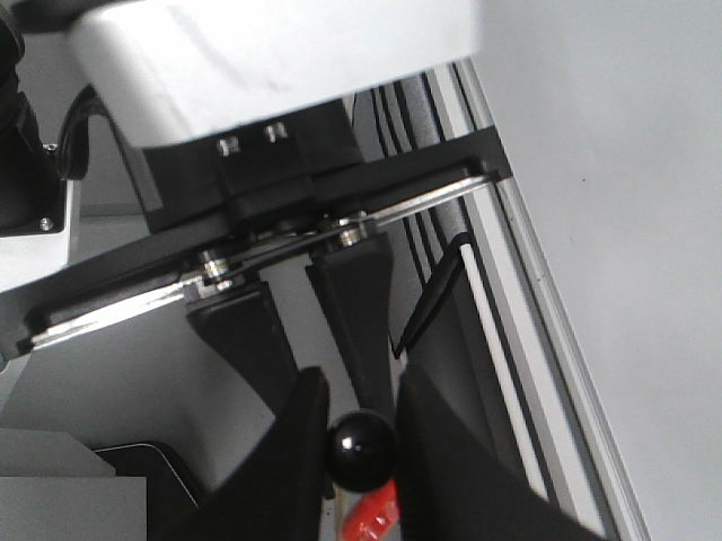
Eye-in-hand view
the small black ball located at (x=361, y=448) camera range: 95 millimetres.
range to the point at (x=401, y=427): 97 millimetres.
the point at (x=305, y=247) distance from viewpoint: 163 millimetres.
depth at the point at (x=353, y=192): 165 millimetres.
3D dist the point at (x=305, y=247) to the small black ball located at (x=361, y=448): 79 millimetres.
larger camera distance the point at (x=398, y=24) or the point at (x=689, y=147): The point at (x=689, y=147).
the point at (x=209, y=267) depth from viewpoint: 157 millimetres.
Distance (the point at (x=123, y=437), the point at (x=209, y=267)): 991 millimetres.
